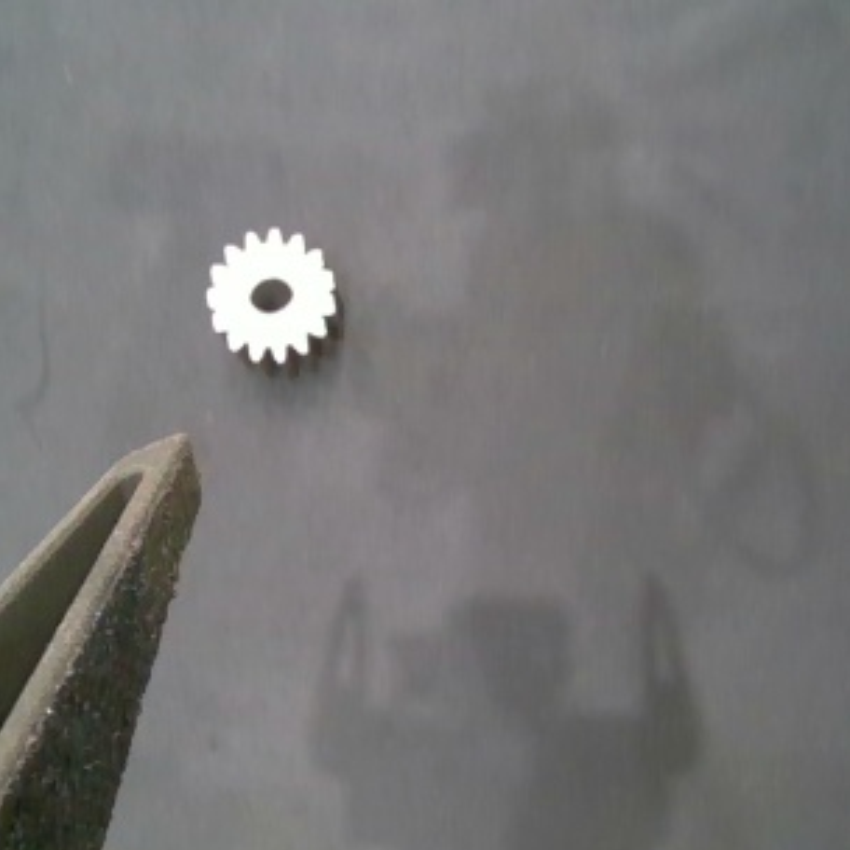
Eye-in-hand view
Question: How wide do my fingers need to spread to hold the smaller gear seen at x=269, y=297? Roughly is fine. Tell me briefly.
Answer: Best guess: 4 centimeters.

